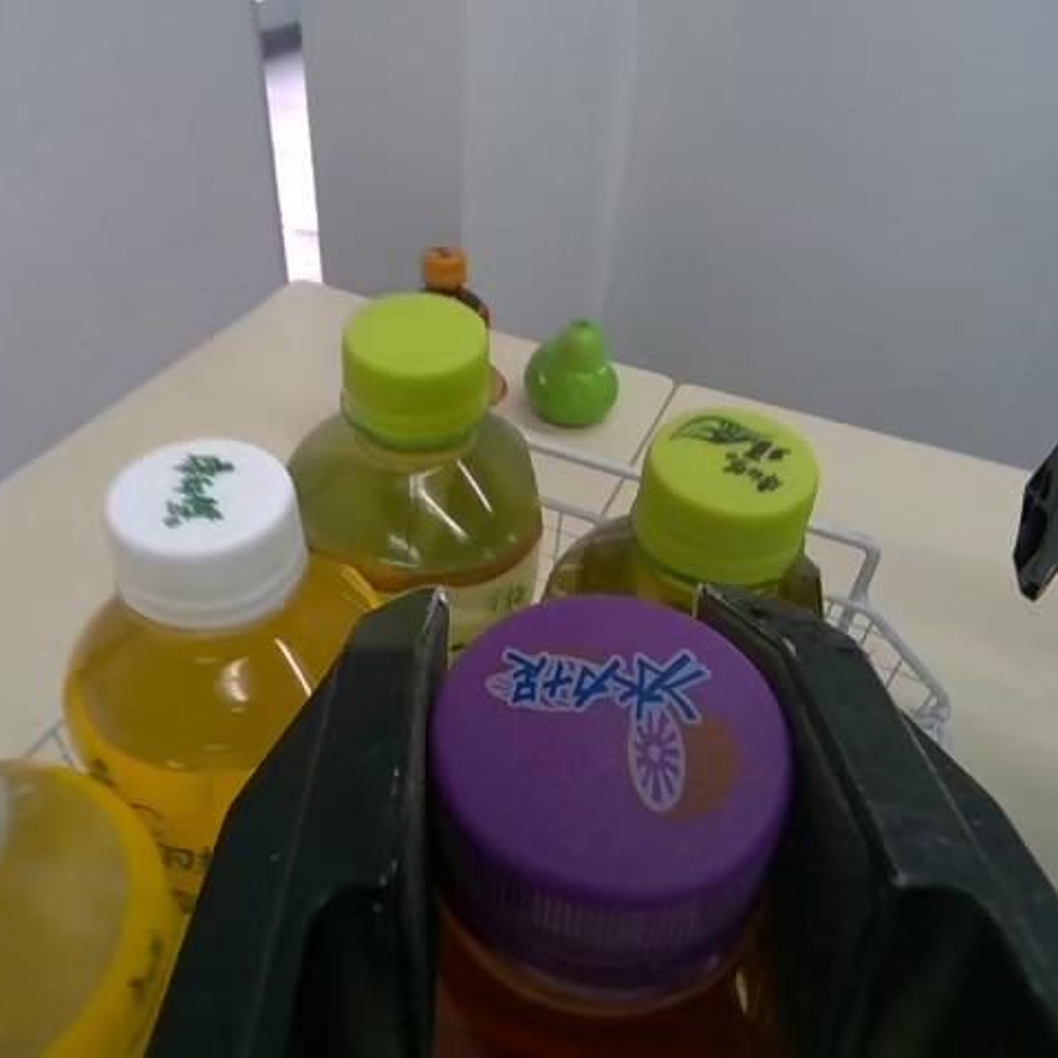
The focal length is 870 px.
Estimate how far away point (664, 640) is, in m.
0.079
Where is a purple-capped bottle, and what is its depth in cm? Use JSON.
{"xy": [611, 743], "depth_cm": 7.1}
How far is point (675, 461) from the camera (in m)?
0.132
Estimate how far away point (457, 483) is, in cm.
17.7
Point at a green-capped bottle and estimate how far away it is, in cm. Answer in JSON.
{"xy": [728, 483], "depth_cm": 12.9}
